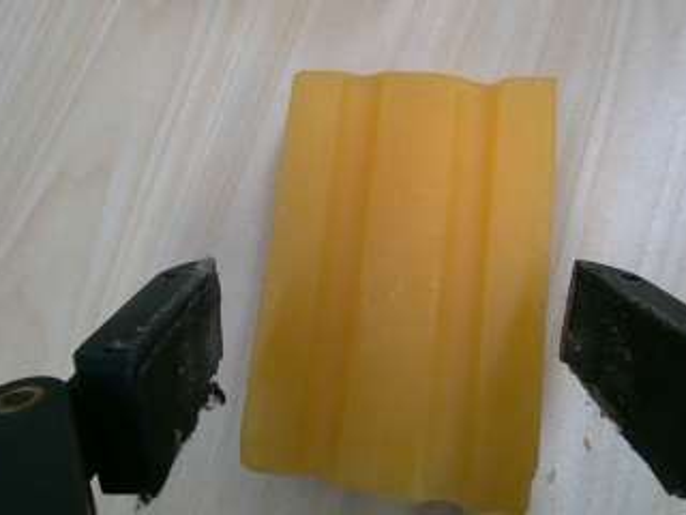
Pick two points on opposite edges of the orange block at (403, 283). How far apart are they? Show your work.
Actual span ≈ 6.7 cm
Endpoints: (267, 270), (544, 298)
Apparent span = √((544 − 267)² + (298 − 270)²) = 278 px
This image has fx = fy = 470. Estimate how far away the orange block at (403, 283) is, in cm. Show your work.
Distance from the camera = focal length × actual span ÷ apparent span = 470 × 6.7 ÷ 278 = 11.3 cm
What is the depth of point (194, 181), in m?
0.16
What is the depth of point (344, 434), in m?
0.11
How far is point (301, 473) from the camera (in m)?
0.11
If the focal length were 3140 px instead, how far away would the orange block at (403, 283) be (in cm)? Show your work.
Distance from the camera = focal length × actual span ÷ apparent span = 3140 × 6.7 ÷ 278 = 75.7 cm
